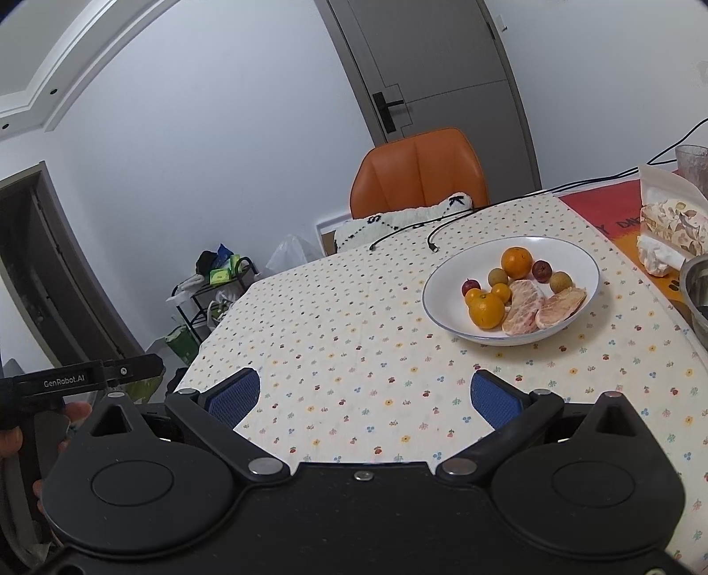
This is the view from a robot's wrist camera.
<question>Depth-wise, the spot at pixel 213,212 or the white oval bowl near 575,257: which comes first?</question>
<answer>The white oval bowl near 575,257.</answer>
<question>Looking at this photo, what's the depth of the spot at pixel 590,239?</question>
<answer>398 mm.</answer>
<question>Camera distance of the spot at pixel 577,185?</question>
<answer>571 mm.</answer>
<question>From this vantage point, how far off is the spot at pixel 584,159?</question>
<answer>1083 mm.</answer>
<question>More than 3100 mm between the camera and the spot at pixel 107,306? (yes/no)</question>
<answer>No.</answer>
